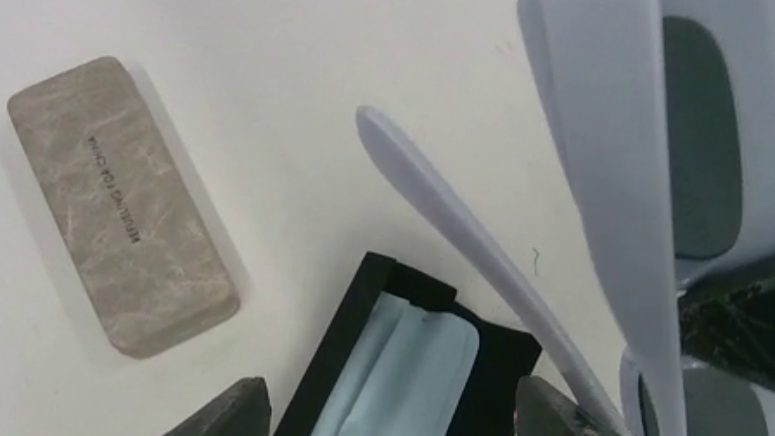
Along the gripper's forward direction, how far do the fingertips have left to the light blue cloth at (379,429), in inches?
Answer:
I'd say 3.6 inches.
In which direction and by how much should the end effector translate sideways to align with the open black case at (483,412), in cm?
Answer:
Probably 4.5 centimeters to the right.
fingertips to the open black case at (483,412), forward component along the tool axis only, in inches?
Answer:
3.8 inches from the fingertips.
